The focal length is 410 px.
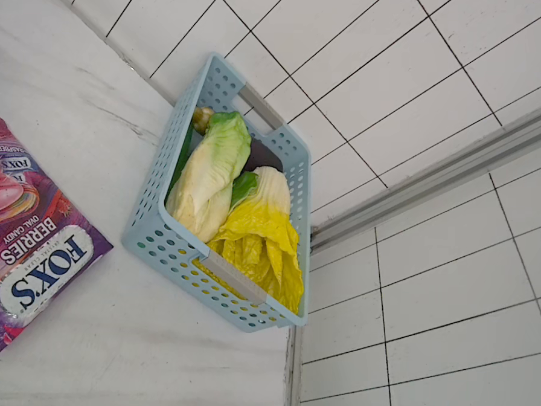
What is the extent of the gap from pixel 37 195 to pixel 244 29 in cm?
33.7

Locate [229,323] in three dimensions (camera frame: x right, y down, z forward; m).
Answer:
(-0.051, 0.134, 0.474)

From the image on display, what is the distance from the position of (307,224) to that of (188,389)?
245mm

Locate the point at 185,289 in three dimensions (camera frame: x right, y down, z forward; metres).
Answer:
(-0.096, 0.089, 0.437)

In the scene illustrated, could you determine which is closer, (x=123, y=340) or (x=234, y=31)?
(x=123, y=340)

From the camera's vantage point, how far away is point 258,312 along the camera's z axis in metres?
0.439

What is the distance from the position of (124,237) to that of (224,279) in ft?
0.361

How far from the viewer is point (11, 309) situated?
0.269m

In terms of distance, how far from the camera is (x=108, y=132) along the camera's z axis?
0.450 meters

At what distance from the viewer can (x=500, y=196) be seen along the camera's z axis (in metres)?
0.569

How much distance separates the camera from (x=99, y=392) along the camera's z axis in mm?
318

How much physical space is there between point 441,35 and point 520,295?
286 mm

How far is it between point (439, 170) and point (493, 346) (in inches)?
9.70

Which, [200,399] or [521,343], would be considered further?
[521,343]

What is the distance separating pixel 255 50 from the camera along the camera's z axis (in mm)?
553

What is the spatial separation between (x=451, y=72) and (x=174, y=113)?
0.350 m

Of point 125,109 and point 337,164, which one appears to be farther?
point 337,164

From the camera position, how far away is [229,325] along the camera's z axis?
0.471 m

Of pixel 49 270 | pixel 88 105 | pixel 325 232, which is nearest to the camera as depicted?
pixel 49 270

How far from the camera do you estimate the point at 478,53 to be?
53.7 centimetres

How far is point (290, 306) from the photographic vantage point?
0.457 metres

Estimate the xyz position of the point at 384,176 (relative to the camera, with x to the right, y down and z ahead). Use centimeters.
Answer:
(16.6, -3.7, 66.0)

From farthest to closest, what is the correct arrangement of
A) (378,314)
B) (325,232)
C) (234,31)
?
(325,232) → (378,314) → (234,31)
